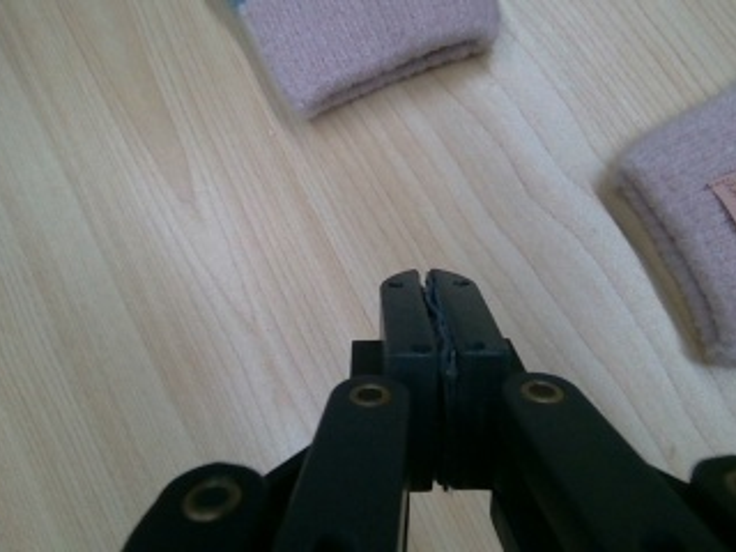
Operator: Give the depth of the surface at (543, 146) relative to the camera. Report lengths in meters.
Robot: 0.174 m
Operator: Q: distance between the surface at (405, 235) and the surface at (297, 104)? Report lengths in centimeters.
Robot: 5.9 cm
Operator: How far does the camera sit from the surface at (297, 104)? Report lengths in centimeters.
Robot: 17.3 cm
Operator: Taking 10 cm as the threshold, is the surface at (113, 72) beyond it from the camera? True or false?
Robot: True
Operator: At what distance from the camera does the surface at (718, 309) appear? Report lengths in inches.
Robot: 6.0 in
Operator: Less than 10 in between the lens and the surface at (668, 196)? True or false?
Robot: True
